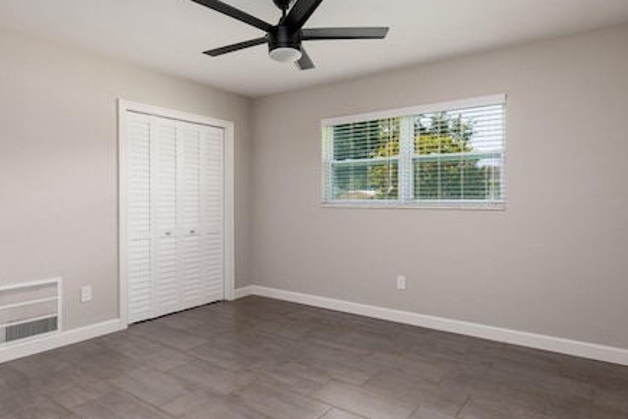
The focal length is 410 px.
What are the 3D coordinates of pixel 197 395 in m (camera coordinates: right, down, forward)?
(-0.74, 1.17, 2.61)

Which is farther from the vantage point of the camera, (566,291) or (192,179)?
(192,179)

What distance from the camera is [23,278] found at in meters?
3.25

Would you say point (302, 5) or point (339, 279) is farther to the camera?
point (339, 279)

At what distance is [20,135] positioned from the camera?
323cm

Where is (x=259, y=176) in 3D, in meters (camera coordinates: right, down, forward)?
(-0.70, -0.42, 5.25)

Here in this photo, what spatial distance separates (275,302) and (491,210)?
2.63 m

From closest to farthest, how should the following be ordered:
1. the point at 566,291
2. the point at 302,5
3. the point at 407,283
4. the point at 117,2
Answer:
the point at 302,5 → the point at 117,2 → the point at 566,291 → the point at 407,283

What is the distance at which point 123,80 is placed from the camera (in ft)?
12.8

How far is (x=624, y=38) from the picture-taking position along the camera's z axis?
3.02 meters

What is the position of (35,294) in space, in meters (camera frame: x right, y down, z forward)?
(-2.24, 0.68, 3.33)

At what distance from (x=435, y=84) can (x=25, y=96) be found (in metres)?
3.49

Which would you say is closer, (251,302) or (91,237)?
(91,237)

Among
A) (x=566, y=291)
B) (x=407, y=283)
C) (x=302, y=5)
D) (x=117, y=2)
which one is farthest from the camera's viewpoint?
(x=407, y=283)

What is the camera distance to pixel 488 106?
362cm

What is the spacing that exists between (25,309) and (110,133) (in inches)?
64.6

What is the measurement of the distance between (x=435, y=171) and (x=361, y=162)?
32.8 inches

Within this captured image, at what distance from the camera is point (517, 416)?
234 cm

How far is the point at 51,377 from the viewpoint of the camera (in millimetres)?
2867

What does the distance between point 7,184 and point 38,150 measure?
0.35 m

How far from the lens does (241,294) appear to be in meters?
5.19

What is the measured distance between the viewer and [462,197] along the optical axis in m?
3.79

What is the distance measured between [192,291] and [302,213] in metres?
1.52
